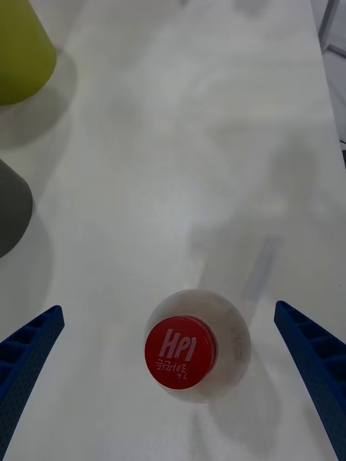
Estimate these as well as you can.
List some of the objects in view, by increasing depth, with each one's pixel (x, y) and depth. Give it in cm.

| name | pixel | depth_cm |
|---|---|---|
| white bottle with red cap | [197, 343] | 12.0 |
| yellow-green cup | [28, 57] | 44.6 |

